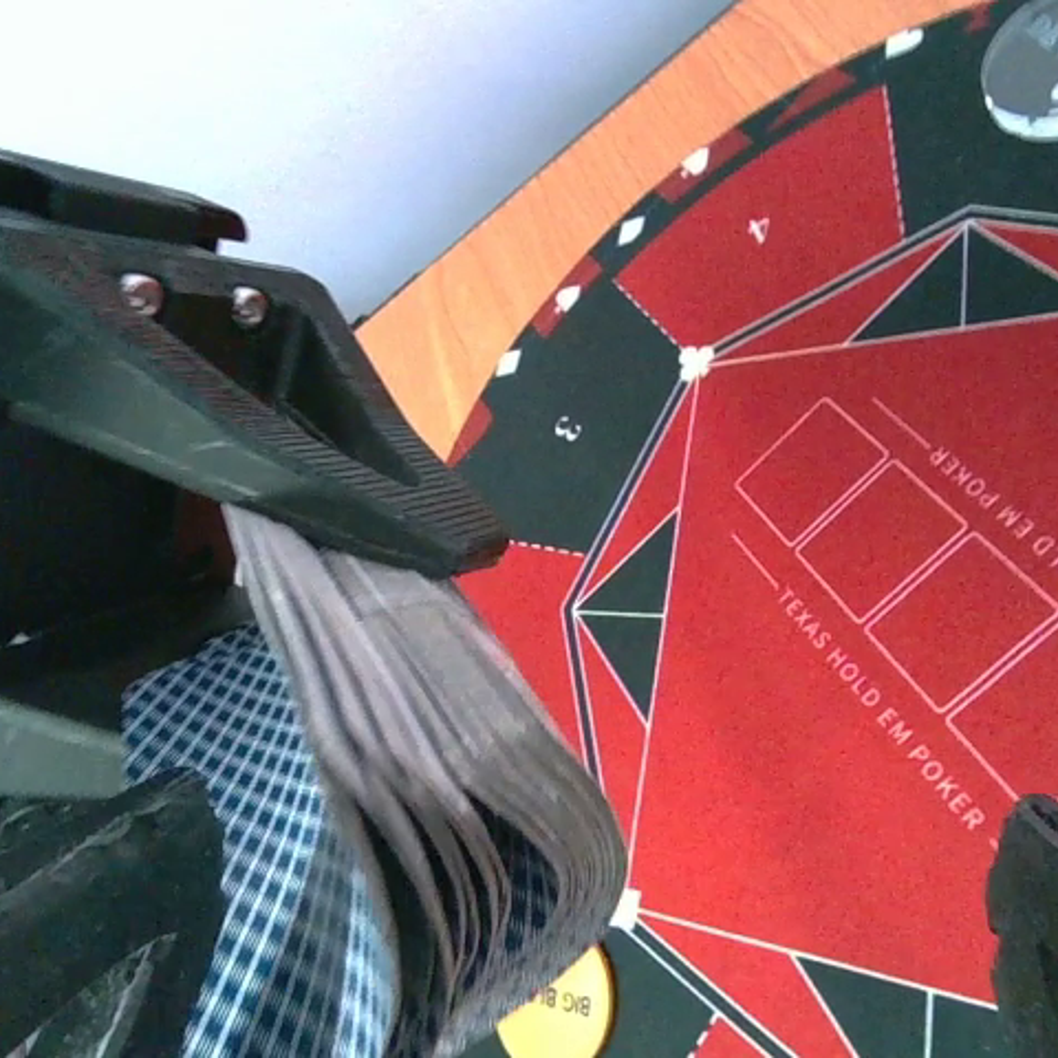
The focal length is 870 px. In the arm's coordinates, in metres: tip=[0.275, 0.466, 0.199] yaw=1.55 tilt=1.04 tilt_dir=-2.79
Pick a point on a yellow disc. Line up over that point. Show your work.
Yellow disc: at (565, 1023)
Going straight down, the gripper lands at: (614, 818)
Gap right in the picture ≈ -0.137 m
Gap up in the picture ≈ -0.038 m
Picture right, in the arm's axes = (cos(yaw), sin(yaw)) = (cos(1.55), sin(1.55)) = (0.021, 1.000)
Picture up, in the arm's axes = (-sin(yaw), cos(yaw)) = (-1.000, 0.021)
Move = gap right × picture right + gap up × picture up = -0.137 × (0.021, 1.000) + (-0.038) × (-1.000, 0.021) = (0.035, -0.138) m
Target = tip + move = (0.275, 0.466) + (0.035, -0.138) = (0.310, 0.328) m
Length of the move = √(0.035² + (-0.138)²) = 0.142 m
Lined up before the move (within 0.02 m)? 0.142 ≥ 0.02, so no
